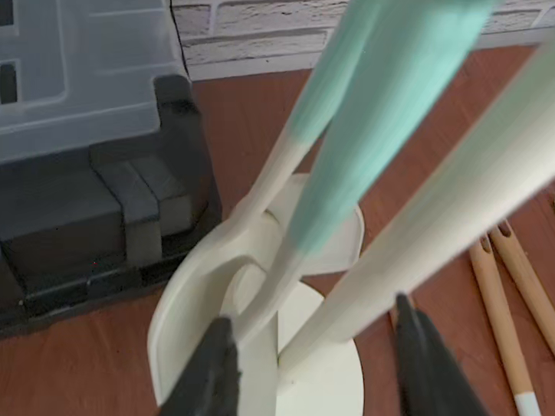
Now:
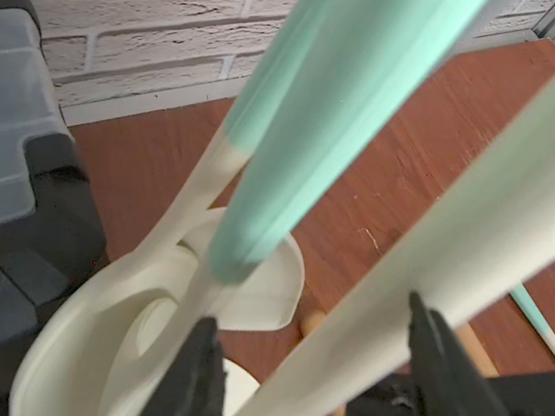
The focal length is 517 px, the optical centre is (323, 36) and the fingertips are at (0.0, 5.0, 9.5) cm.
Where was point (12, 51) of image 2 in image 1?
[149, 11]
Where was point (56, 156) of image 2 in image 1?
[176, 92]
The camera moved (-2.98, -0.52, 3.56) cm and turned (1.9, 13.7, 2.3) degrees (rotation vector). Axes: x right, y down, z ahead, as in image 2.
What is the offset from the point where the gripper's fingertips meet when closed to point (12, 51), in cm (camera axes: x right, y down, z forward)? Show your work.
In image 1: (149, 11)
Lens distortion: small
With the camera's turn undone = (149, 11) rotated by (-1.9, -13.7, -2.3) degrees = (-4, 37)
Parallax in x = -4 - 12 = -16 px
Pixels from centre = -4 - 323 = -327 px
Depth = (focal length * move right - pixels from centre * move ahead) / parallax = (517 * (-2.98) - (-327) * 3.56) / (-16) = (-1540.66 - (-1164.12)) / (-16) = -376.54 / (-16) = 23.5 cm
Right of the camera = (x - centre x) * depth / focal length = (12 - 323) * 23.5 / 517 = -14.1 cm
Down from the camera = (y - centre y) * depth / focal length = (51 - 36) * 23.5 / 517 = 0.7 cm
From the fingertips = (right, down, depth) - fingertips = (-14.1, 0.7, 23.5) - (0.0, 5.0, 9.5) = (-14.1, -4.3, 14.0) cm
Would the fingertips close on that exact spot? no
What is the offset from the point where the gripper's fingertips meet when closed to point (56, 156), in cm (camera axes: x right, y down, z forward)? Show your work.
In image 1: (176, 92)
Lens distortion: small, but non-square pixels can throw off triangulation
Estimated depth: about 22.2 cm
Right of the camera: about -11.5 cm
Down from the camera: about 4.8 cm
From the fingertips = (right, down, depth) - fingertips = (-11.5, 4.8, 22.2) - (0.0, 5.0, 9.5) = (-11.5, -0.2, 12.7) cm
Would the fingertips close on that exact spot? no
